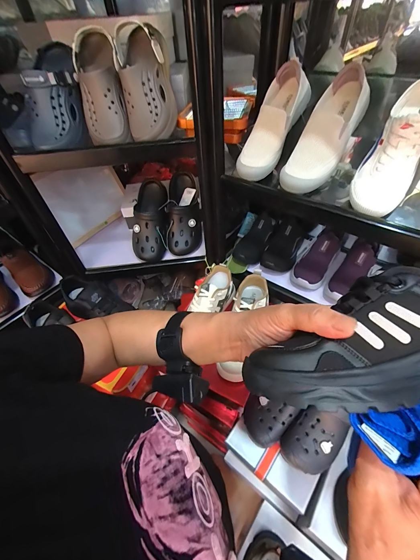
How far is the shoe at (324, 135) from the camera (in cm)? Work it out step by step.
Edges: (362, 64), (292, 193)
Actual size parallel to the image plane: about 28.9 cm
Size in pixels = sqrt((362 - 292)^2 + (193 - 64)^2) = 147 px
Focal length: about 250 px
Distance = focal length * actual size / size in pixels = 250 * 28.9 / 147 = 49.1 cm
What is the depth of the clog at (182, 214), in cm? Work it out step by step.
Edges: (184, 172), (184, 255)
Actual size parallel to the image plane: about 27.3 cm
Size in pixels = 255 - 172 = 83 px
Distance = focal length * actual size / size in pixels = 250 * 27.3 / 83 = 82.2 cm
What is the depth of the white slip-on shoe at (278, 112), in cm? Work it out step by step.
Edges: (301, 64), (244, 179)
Actual size parallel to the image plane: about 28.1 cm
Size in pixels = sqrt((301 - 244)^2 + (179 - 64)^2) = 128 px
Distance = focal length * actual size / size in pixels = 250 * 28.1 / 128 = 54.9 cm
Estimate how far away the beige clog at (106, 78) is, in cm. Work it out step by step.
Edges: (88, 25), (111, 145)
Actual size parallel to the image plane: about 27.1 cm
Size in pixels = sqrt((111 - 88)^2 + (145 - 25)^2) = 122 px
Distance = focal length * actual size / size in pixels = 250 * 27.1 / 122 = 55.5 cm
